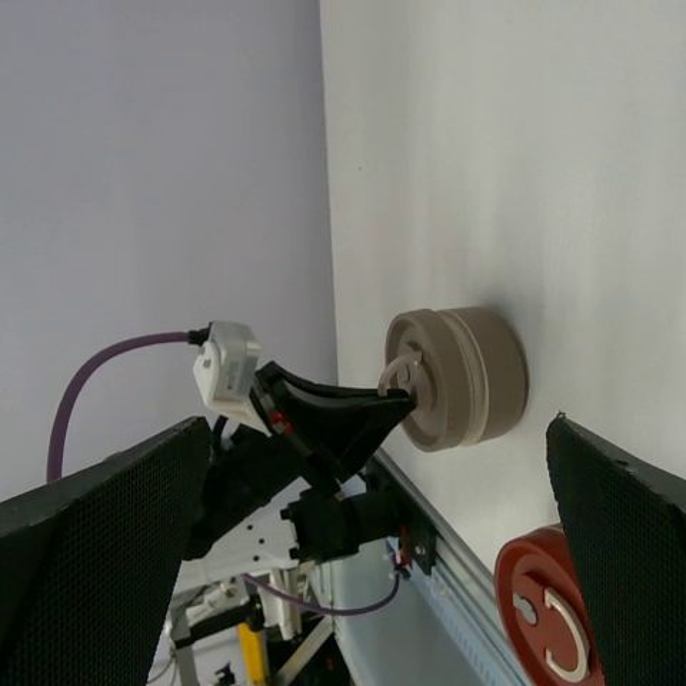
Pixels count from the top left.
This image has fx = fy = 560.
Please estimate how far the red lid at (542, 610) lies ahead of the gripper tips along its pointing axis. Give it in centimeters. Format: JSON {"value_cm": 2.0}
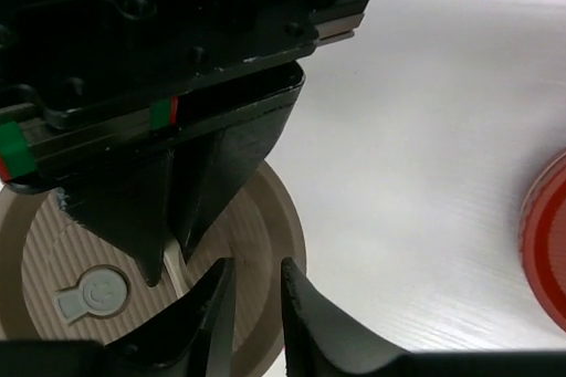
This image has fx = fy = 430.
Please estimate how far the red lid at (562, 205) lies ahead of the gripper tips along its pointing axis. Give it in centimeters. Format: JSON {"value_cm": 5.4}
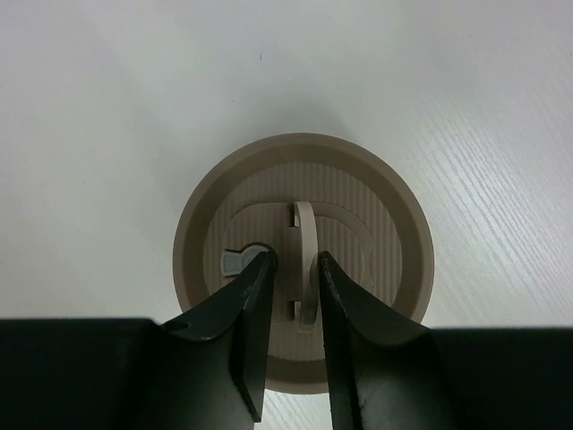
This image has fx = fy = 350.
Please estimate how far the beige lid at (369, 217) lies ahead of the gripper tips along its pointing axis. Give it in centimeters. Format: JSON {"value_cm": 1.6}
